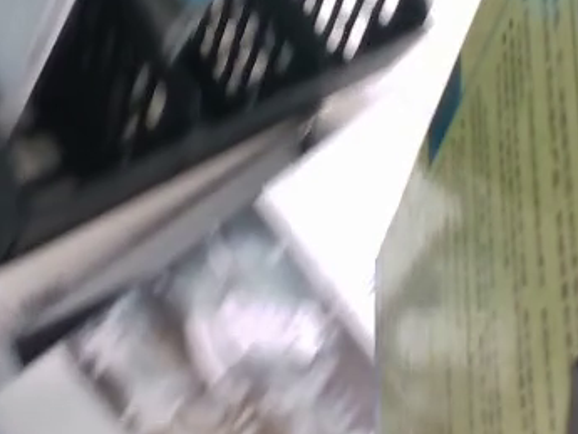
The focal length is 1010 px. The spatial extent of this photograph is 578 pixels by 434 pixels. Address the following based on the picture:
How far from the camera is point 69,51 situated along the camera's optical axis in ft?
1.731

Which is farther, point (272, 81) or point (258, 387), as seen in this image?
point (272, 81)

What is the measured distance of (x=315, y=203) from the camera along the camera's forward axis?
0.511m

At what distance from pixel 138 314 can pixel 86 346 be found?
27 mm

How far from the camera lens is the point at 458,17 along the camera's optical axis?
78.7 centimetres

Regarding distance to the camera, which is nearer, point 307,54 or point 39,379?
point 39,379

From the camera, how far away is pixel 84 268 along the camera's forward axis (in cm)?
45.8

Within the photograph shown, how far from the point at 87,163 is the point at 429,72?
0.972 ft

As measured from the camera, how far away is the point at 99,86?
51.9cm

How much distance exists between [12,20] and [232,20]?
0.239 metres

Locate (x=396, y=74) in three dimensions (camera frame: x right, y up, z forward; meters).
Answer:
(0.077, 0.103, 0.721)

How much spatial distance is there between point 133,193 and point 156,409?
0.102 meters

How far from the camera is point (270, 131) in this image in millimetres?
538

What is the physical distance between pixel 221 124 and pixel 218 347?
0.385 feet

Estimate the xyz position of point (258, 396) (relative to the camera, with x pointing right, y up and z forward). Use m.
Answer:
(-0.013, -0.078, 0.448)

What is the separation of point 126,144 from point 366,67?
0.462ft

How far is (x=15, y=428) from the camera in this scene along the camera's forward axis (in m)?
0.396

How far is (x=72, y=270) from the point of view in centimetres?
45.7

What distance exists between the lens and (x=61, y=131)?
55.1cm

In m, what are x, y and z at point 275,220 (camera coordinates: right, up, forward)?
(-0.007, -0.002, 0.495)

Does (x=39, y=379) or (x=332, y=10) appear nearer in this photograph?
(x=39, y=379)
